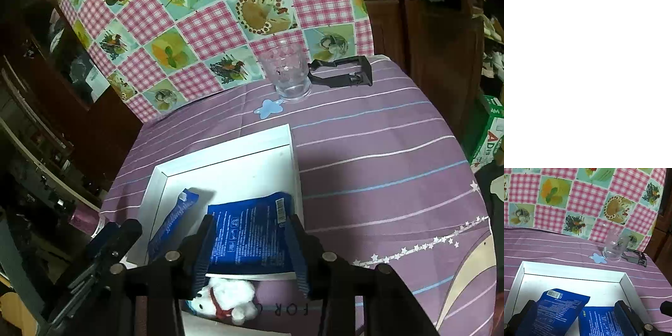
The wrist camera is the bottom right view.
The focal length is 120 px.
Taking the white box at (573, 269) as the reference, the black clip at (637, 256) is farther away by 22.6 centimetres.
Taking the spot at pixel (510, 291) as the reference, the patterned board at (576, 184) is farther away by 22.0 centimetres.
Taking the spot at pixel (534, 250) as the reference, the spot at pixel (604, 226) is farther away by 13.5 centimetres.
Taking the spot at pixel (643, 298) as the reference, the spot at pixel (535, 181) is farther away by 6.9 centimetres.
